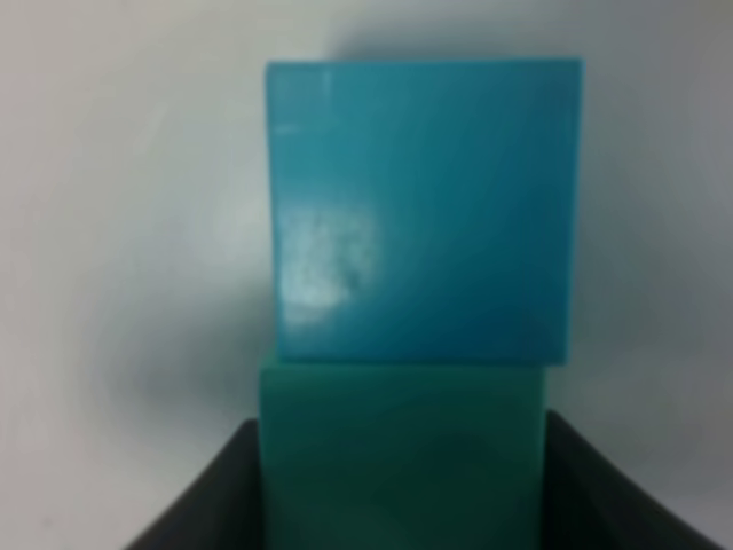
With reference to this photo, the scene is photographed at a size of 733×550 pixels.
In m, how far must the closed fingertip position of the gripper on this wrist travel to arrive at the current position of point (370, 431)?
0.02

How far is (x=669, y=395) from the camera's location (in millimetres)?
136

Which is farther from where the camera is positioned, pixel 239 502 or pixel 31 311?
pixel 31 311

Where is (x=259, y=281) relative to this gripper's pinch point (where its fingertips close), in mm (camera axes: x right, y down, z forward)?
(-24, -29, 18)

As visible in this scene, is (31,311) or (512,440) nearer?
(512,440)

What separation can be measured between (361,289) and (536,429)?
0.114 ft

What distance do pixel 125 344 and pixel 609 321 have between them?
96 millimetres

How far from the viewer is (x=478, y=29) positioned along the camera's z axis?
126mm

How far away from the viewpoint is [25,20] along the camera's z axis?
0.13m

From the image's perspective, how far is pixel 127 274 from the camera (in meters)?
0.14

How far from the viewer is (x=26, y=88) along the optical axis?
0.13 m

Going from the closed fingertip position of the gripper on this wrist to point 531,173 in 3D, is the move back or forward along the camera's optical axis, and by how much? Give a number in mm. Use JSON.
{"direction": "back", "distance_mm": 20}

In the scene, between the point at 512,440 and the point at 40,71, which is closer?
the point at 512,440

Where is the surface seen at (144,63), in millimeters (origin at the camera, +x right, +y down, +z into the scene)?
(-42, -40, 131)

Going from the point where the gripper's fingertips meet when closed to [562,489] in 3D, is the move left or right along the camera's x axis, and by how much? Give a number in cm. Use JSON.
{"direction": "right", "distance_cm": 2.7}

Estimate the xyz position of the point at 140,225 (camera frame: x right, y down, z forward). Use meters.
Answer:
(-0.045, -0.010, 0.138)

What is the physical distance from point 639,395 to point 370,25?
0.09 meters

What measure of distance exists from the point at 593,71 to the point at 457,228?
48mm

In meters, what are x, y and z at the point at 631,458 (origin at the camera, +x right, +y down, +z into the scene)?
(0.040, 0.028, 0.106)

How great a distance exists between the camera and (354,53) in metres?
0.13

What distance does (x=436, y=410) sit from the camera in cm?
10.5

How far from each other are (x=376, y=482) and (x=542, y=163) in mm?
54

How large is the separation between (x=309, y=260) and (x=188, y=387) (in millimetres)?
56

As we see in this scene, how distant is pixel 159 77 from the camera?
0.432 ft

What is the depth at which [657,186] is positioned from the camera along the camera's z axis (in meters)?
0.13
